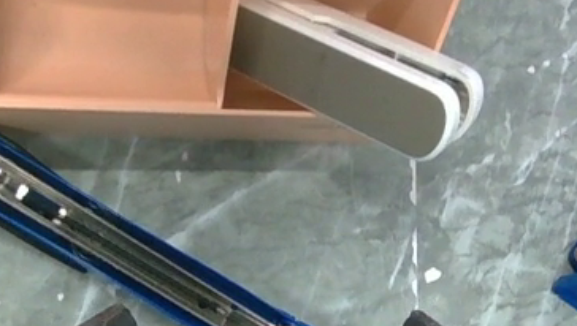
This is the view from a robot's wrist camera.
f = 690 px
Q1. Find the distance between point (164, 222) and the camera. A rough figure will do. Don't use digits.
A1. Twenty-eight centimetres.

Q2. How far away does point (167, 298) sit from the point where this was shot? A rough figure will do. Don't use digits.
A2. Twenty-six centimetres.

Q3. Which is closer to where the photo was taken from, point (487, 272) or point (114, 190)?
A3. Point (114, 190).

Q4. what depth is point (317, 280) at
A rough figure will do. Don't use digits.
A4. Thirty centimetres.

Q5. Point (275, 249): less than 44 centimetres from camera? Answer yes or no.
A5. Yes.

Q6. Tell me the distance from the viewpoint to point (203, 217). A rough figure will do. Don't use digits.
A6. Twenty-nine centimetres.

